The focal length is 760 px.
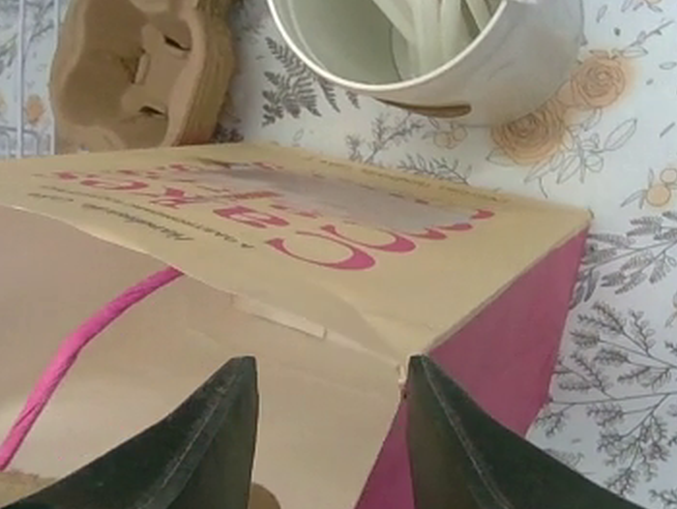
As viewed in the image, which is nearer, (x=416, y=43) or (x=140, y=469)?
(x=140, y=469)

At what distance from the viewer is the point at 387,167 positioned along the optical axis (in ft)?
1.47

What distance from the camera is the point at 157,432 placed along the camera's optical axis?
0.10 metres

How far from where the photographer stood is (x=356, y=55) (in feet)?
1.20

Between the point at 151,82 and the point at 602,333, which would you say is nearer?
the point at 602,333

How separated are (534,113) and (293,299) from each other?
0.27 m

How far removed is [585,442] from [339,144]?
8.73 inches

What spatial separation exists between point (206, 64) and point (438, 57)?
0.14 metres

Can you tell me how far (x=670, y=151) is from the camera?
1.266ft

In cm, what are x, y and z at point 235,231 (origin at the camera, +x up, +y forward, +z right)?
(0.7, 23.1, -3.1)

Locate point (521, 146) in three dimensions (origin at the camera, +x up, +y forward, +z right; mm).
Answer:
(59, 416, 100)

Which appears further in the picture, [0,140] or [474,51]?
[0,140]

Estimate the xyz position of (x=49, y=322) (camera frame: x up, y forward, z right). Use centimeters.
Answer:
(-2.7, 29.8, -11.4)

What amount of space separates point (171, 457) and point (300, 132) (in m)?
0.39

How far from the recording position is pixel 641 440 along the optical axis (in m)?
0.40

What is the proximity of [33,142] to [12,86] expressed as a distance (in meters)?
0.05

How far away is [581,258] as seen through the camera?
401 millimetres

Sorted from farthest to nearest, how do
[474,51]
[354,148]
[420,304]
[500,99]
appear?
[354,148]
[500,99]
[474,51]
[420,304]

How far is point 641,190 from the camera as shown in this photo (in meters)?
0.39

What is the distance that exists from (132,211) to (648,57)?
283 mm

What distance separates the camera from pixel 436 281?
232 mm

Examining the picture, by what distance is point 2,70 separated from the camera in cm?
57.2

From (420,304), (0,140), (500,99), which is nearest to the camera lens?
(420,304)
